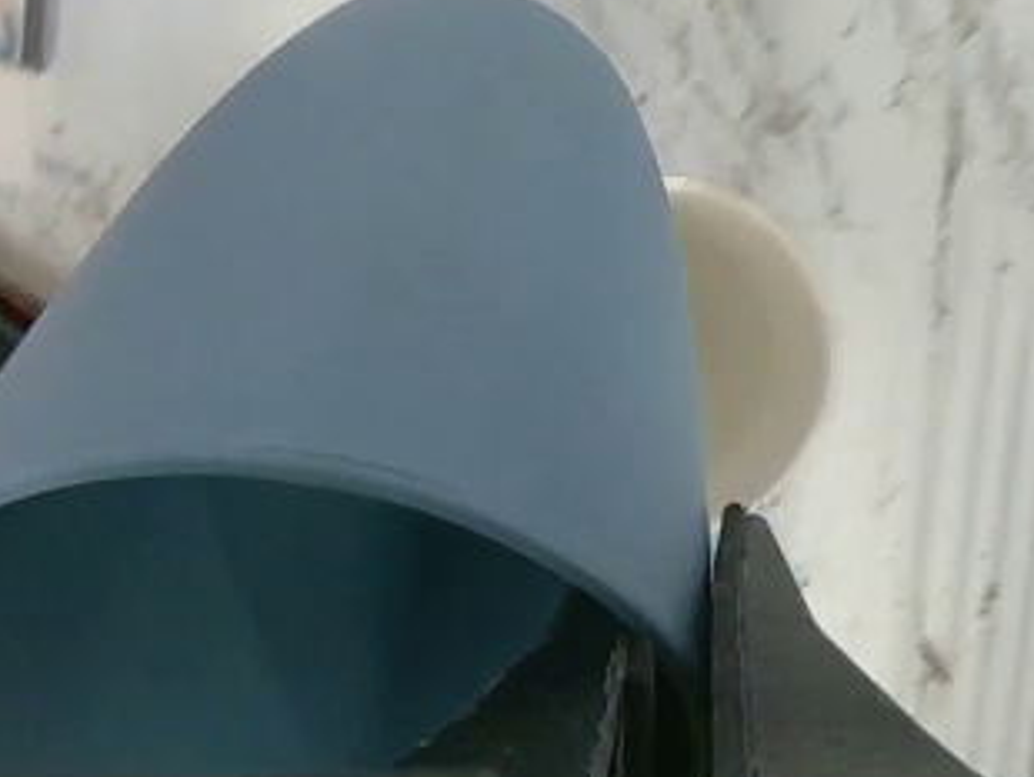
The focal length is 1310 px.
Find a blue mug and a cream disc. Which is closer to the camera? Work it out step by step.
Blue mug: at (305, 441), depth ≈ 9.8 cm
Cream disc: at (755, 351), depth ≈ 30.3 cm
Comparison: 9.8 < 30.3
Closer: blue mug
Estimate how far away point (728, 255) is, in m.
0.295
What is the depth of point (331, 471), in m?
0.097
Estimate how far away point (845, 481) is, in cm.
42.6
